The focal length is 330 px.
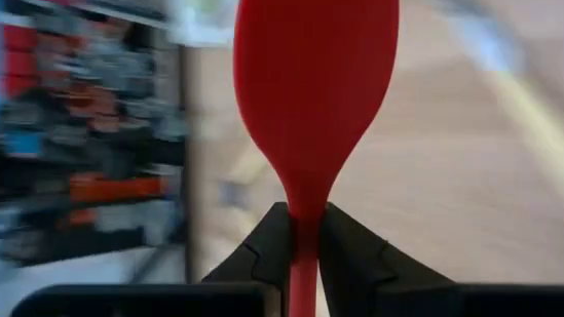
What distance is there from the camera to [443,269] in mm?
223

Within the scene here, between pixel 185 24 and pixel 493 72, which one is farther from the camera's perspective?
pixel 185 24

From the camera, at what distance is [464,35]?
20.6 cm

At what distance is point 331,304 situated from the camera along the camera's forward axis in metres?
0.084

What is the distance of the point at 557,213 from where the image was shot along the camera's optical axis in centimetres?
17.2

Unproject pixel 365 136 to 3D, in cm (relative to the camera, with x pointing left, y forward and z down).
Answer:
(-6.8, 27.4, -1.8)

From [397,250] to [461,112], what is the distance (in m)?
0.170

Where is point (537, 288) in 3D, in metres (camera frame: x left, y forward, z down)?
(-0.027, 0.035, 0.014)

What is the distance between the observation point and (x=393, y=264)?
6.5 centimetres

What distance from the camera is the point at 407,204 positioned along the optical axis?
0.244 meters

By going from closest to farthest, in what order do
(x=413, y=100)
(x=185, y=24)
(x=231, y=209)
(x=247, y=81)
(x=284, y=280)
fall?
(x=284, y=280)
(x=247, y=81)
(x=413, y=100)
(x=185, y=24)
(x=231, y=209)

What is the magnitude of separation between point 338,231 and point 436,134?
0.171 metres

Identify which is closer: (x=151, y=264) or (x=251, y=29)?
(x=251, y=29)

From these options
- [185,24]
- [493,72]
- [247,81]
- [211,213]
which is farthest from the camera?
[211,213]

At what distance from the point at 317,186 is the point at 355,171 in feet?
0.652

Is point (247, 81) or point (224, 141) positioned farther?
point (224, 141)

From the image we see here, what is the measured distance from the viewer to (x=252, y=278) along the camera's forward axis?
0.194 ft

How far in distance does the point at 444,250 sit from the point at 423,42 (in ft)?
0.462

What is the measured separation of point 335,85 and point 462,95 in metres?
0.160

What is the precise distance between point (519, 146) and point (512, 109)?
2.1cm

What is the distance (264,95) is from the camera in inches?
3.32

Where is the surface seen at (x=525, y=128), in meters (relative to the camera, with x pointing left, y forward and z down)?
(-0.131, 0.182, -0.016)

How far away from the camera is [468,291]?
0.035m
